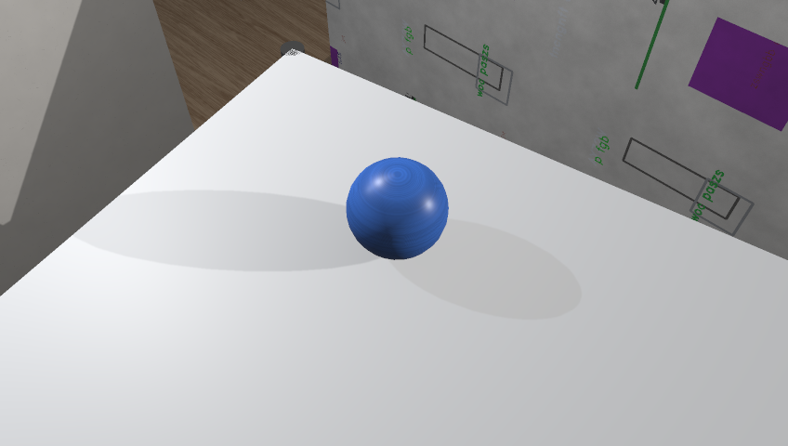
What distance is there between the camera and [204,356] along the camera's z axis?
24.8 centimetres

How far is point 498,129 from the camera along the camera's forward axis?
37.76 inches

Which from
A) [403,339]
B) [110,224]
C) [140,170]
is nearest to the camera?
[403,339]

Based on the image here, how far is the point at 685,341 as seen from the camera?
0.251m

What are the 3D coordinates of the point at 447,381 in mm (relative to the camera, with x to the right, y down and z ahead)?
(19, 56, 242)

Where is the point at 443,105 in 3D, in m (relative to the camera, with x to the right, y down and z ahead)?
(0.074, -0.175, 1.015)

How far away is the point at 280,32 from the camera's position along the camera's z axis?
2.496 metres

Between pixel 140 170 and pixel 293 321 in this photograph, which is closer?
pixel 293 321

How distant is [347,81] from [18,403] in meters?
0.202

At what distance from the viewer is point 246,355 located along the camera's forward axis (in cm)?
24.8

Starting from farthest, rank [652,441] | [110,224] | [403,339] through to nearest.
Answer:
[110,224]
[403,339]
[652,441]

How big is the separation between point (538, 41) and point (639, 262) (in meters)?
0.592

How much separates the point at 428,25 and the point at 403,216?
73.9cm

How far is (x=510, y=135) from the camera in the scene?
37.33 inches

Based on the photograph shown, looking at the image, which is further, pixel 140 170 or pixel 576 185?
pixel 140 170

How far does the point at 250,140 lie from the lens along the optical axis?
316mm

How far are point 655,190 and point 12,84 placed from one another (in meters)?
0.925

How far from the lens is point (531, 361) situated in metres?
0.246

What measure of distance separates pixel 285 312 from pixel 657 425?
0.138 metres

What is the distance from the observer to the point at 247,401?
23.7cm

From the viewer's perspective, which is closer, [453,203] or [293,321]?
[293,321]

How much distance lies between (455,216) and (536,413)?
0.090 metres

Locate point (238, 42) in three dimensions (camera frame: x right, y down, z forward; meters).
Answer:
(-0.563, -0.653, 2.459)
